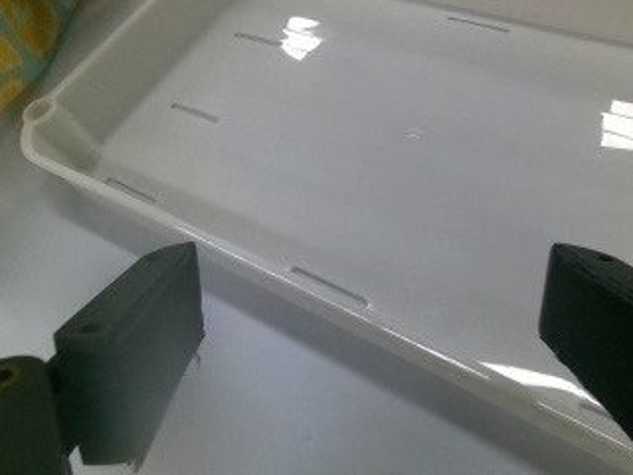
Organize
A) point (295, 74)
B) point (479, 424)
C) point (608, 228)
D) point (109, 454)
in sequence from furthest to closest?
point (295, 74)
point (608, 228)
point (479, 424)
point (109, 454)

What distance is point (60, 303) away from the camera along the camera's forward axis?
19.8cm

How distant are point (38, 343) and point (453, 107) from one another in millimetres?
221

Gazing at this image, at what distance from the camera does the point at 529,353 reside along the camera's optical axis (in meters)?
0.15

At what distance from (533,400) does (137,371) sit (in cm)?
13.3

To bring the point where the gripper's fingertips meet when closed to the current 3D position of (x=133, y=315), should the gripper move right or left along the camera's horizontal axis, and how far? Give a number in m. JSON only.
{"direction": "left", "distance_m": 0.042}

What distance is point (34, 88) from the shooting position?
0.889ft

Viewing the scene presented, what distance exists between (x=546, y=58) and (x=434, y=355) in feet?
0.55

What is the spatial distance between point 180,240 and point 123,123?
0.301ft

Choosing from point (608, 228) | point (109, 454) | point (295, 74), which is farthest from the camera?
point (295, 74)

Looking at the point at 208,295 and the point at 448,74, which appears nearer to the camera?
the point at 208,295

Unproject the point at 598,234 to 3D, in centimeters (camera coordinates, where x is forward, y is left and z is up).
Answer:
(17.1, -11.5, 0.1)

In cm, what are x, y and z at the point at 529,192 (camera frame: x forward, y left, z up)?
(18.5, -9.3, 2.0)

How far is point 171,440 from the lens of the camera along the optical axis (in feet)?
0.53

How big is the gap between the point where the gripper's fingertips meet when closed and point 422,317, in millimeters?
68

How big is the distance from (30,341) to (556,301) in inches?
8.10

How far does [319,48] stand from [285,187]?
9.6 centimetres

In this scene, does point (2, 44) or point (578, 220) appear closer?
point (578, 220)

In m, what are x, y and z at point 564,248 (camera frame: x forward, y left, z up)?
(0.089, -0.053, -0.002)

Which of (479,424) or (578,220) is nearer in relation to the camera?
(479,424)

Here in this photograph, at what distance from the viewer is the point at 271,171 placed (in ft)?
0.70

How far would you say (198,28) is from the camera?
26.7cm

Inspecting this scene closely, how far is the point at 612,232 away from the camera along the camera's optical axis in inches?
6.70

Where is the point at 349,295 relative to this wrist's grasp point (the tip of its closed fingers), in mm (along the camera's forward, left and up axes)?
(65, -1, -18)

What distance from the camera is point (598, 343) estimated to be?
79 millimetres

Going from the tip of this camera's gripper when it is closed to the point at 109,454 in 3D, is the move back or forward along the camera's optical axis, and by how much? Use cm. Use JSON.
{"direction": "back", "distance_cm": 4.3}

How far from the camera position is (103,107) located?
0.766 ft
